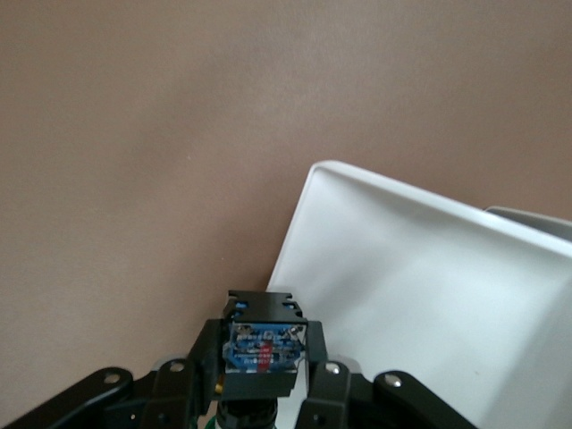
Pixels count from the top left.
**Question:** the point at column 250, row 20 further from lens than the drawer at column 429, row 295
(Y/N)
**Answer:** Y.

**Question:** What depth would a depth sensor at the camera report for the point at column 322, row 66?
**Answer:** Approx. 25.1cm.

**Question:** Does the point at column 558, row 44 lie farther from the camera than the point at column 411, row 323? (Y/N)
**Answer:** Y.

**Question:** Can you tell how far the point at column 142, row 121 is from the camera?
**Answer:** Approx. 26.1cm.

